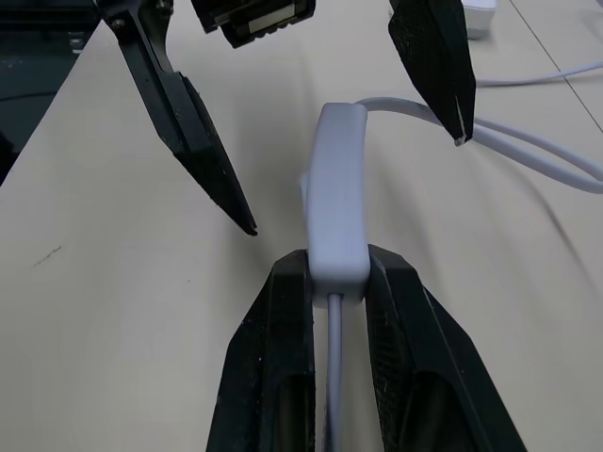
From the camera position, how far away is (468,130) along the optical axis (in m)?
0.11

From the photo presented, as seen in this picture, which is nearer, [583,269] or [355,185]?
[355,185]

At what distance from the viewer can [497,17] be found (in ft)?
1.20

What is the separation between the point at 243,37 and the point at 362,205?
0.319ft

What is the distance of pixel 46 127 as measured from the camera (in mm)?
233

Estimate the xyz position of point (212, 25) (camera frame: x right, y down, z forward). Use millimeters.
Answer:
(-32, -76, 140)

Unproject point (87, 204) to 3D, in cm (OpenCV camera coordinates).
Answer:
(-11.4, -1.1, 20.2)

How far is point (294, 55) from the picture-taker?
294 millimetres

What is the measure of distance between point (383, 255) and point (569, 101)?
1.002 feet

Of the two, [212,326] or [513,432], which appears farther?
[212,326]

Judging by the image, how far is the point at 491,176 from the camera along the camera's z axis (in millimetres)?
235

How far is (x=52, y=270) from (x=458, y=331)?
18.5cm

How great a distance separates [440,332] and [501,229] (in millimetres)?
175

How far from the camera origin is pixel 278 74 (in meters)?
0.28

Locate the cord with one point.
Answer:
(332, 377)

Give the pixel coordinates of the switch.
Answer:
(337, 199)

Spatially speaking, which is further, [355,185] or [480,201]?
[480,201]

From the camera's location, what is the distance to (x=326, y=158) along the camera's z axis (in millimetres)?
98

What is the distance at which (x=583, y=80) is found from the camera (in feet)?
1.02
